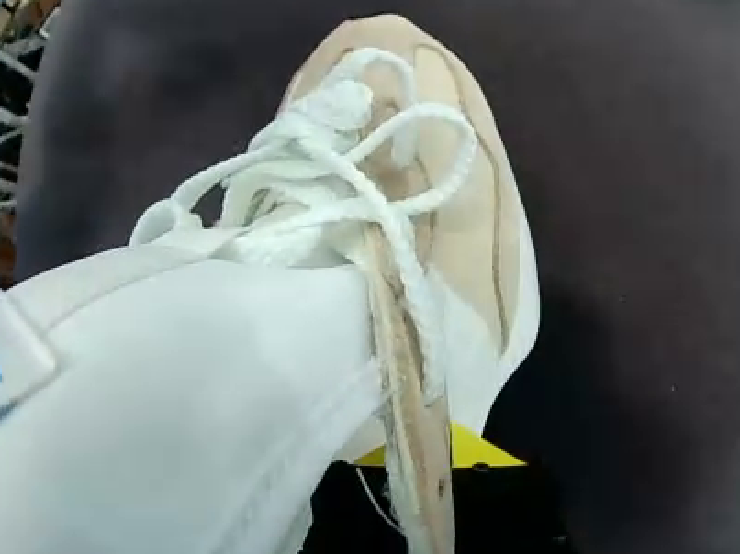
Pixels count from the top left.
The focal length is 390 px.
Input: Can you tell how far point (706,325) is from the camera?
(1) 15.9 cm
(2) 10.6 cm
(3) 35.9 cm
(4) 23.9 cm
Output: 1
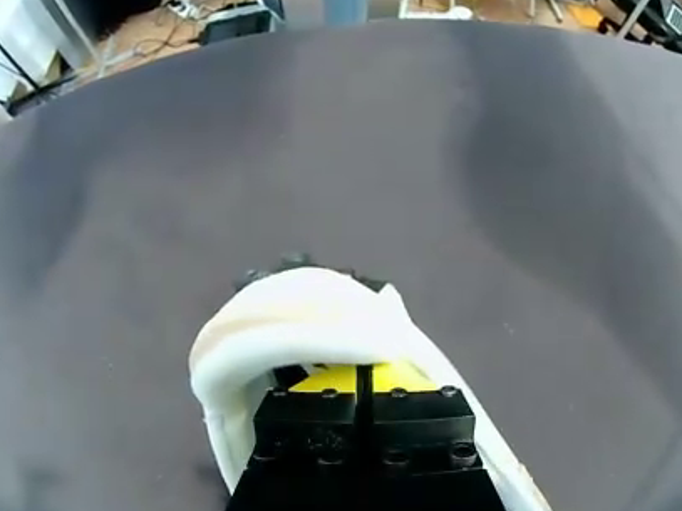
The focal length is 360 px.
Input: Can you tell how far point (411,262) is from the camera?
(1) 19.3 cm
(2) 10.2 cm
(3) 36.5 cm
(4) 69.1 cm
Output: 1
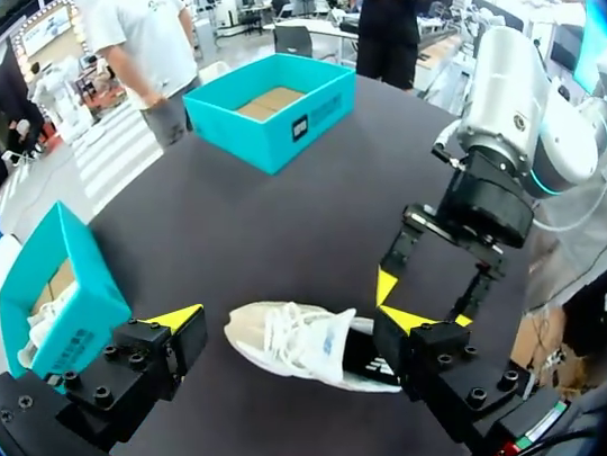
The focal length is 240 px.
Input: Can you tell how far the shoe at (293,341) is from the camera?
(1) 25.3 cm
(2) 98.0 cm
(3) 12.9 cm
(4) 49.8 cm
Output: 1
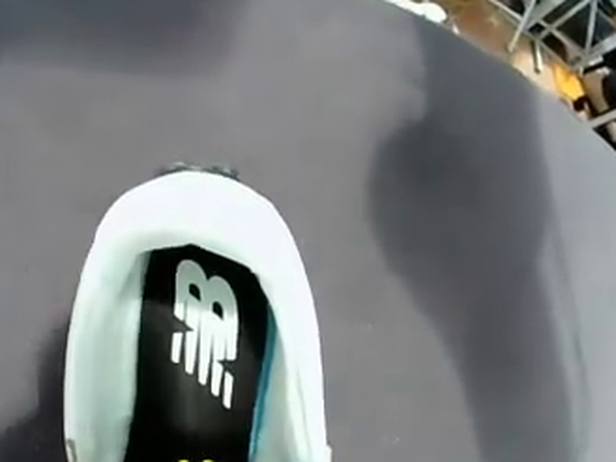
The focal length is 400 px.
Input: Can you tell how far the insole at (197,352) is from the camera?
(1) 67.1 cm
(2) 31.3 cm
(3) 14.6 cm
(4) 6.8 cm
Output: 3
